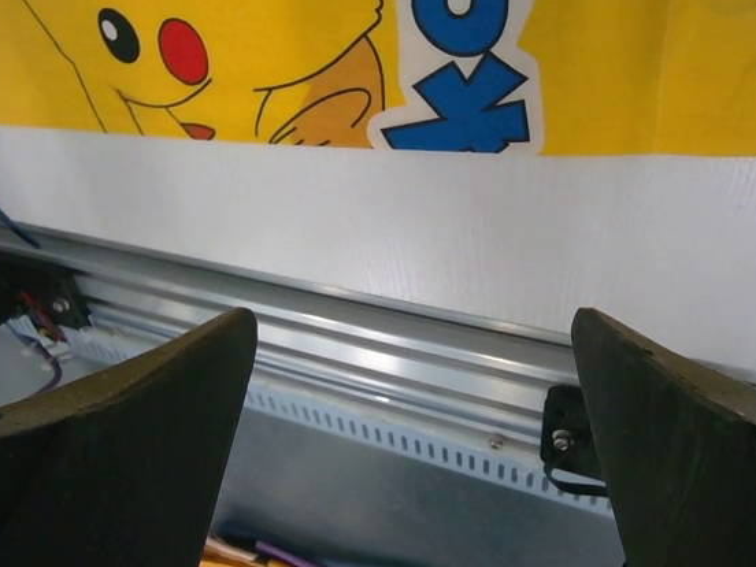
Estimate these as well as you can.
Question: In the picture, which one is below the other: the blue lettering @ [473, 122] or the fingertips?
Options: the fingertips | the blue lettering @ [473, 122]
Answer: the fingertips

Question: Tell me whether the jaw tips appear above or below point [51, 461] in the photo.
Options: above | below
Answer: above

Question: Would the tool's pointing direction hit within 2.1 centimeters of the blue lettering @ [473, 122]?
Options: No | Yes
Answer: No

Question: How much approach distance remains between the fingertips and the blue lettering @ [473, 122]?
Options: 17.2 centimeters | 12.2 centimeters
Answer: 12.2 centimeters

